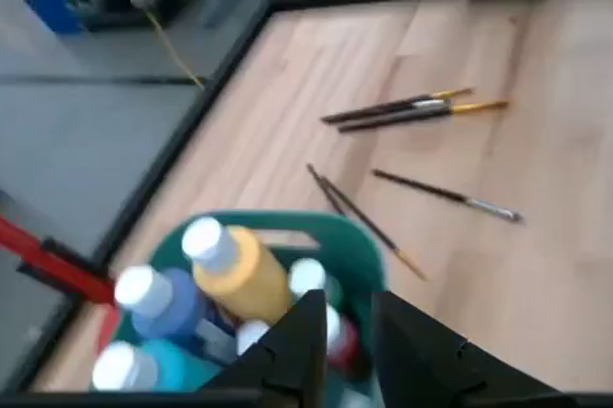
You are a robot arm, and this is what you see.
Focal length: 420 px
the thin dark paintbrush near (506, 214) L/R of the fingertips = right
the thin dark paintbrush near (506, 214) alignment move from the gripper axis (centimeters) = right: 16.1, down: 5.1
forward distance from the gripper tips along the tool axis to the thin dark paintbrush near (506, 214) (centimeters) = 25.9
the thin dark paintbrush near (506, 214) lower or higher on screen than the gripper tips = higher
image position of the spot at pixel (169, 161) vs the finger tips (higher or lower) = higher
